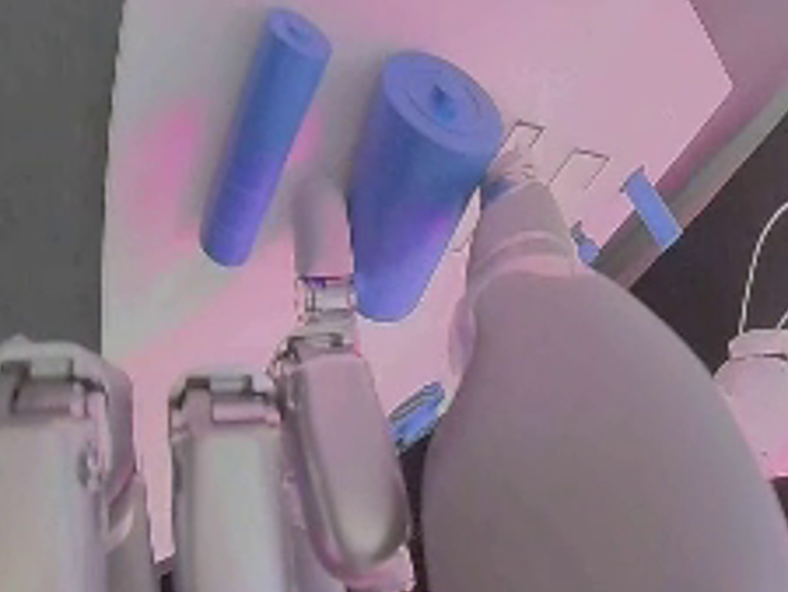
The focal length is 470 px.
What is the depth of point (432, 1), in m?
0.106
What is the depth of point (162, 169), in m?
0.095
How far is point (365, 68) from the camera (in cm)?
11.0
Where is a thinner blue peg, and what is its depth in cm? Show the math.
Pixel: (260, 134)
Edge pixels: (222, 264), (304, 18)
Apparent size = √((304 − 222)² + (264 − 18)²) = 259 px
Real size ≈ 4.9 cm
Depth = focal length × real size / apparent size = 470 × 4.9 / 259 = 8.9 cm
